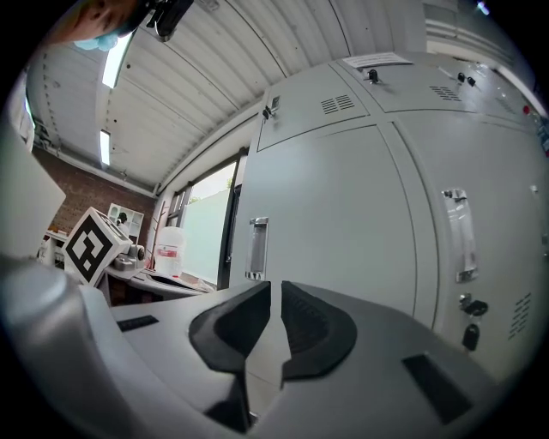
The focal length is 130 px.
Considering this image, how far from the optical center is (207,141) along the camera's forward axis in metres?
1.677

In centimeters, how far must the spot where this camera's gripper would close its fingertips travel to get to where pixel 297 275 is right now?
7.6

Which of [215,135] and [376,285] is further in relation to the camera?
[215,135]

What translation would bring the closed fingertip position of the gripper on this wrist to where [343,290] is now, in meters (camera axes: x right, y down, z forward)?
(0.089, 0.033, 0.027)

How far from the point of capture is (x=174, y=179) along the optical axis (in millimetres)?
2504

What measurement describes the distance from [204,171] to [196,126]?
844 millimetres

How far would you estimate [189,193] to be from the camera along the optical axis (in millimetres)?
2539

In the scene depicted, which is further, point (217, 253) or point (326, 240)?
point (217, 253)

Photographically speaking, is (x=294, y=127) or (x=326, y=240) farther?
(x=294, y=127)

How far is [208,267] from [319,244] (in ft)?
5.687

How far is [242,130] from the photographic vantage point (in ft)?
4.702

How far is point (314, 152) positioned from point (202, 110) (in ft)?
6.812

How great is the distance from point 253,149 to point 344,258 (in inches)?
12.55

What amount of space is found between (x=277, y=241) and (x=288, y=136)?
0.226 metres

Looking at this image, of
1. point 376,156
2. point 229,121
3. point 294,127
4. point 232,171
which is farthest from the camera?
point 232,171

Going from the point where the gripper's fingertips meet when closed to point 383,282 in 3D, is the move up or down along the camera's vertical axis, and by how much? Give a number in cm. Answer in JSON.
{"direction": "down", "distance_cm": 1.9}

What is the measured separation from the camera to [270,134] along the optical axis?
0.295m

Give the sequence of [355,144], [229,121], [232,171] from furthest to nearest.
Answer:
[232,171]
[229,121]
[355,144]

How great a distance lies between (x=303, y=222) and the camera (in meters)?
0.186

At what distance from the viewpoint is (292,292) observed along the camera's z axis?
9.1cm

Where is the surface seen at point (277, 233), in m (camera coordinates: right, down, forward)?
(0.003, 0.024, 0.204)

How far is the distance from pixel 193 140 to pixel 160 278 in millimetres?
2537

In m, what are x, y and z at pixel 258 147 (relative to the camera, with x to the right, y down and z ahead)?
(-0.043, -0.179, 0.303)

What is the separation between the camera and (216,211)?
1.722m

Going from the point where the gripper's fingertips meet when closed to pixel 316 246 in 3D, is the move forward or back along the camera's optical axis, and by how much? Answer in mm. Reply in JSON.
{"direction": "forward", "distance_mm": 60}

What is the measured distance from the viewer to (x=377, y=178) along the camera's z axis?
0.144 meters

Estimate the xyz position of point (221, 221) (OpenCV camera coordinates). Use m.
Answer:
(-0.687, 0.042, 1.586)
